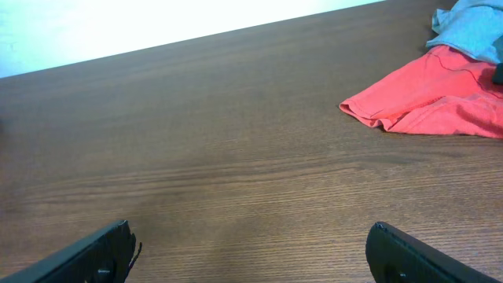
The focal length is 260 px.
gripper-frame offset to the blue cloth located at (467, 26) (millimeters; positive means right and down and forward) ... [297, -70, 312]
